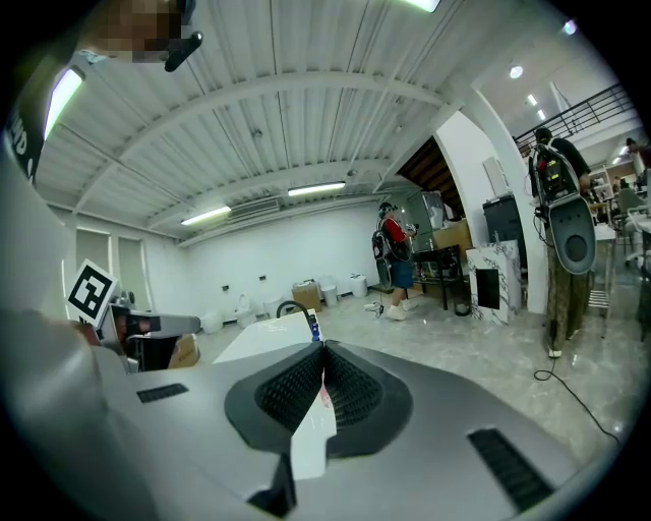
Query: Quick one: the spot at pixel (353,315) nearer the lens than the spot at pixel (218,317)? Return JSON.
Result: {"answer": true}
Query: Would you say the spot at pixel (241,284) or the spot at pixel (465,206) is farther from the camera? Return JSON.
Result: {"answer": "spot at pixel (241,284)"}
Query: The spot at pixel (427,347) vs the spot at pixel (259,243): is the first one nearer the camera? Return JSON.
Result: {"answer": true}
Query: What distance is the spot at pixel (202,281) from the camera at in meters? A rough figure will do. Return JSON.
Result: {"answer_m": 3.6}
Query: Based on this photo, what's the distance between the spot at pixel (218,317) and the spot at pixel (427,347) in meters? A rough figure will do. Return JSON.
Result: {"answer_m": 4.5}
